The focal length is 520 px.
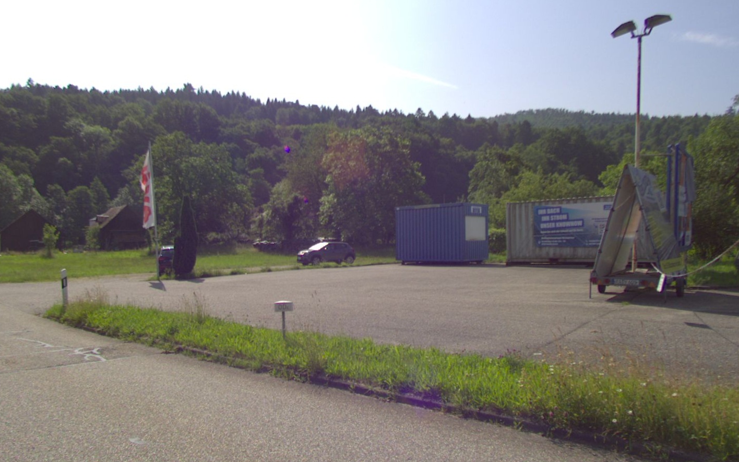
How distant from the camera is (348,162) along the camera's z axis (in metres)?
51.5

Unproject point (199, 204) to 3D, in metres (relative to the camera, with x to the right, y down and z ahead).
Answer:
(-22.71, -3.52, 67.92)

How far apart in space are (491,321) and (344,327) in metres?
2.62

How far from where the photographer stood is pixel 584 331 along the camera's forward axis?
853 cm

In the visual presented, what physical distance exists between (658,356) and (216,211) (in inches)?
2737

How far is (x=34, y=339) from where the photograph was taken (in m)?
9.61

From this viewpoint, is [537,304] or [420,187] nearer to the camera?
[537,304]

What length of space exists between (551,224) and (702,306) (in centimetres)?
1186

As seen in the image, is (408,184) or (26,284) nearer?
(26,284)

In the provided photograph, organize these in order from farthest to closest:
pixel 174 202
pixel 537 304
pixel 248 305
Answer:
1. pixel 174 202
2. pixel 248 305
3. pixel 537 304

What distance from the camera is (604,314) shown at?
1013cm

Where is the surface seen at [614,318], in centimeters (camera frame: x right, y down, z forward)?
(436, 152, 974)

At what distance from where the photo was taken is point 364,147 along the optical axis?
52310 mm

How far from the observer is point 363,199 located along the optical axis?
49.7 metres

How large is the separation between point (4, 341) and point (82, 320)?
2.05 meters

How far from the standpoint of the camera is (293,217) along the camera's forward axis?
56.3 meters

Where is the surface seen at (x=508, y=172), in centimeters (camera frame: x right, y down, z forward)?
(1670, -687, 6524)

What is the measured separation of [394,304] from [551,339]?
4562 mm

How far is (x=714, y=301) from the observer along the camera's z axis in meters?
11.7

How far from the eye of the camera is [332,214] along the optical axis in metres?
60.6

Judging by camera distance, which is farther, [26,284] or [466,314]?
[26,284]

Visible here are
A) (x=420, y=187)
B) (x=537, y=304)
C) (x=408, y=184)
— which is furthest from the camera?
(x=420, y=187)

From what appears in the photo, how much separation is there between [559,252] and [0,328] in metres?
19.9
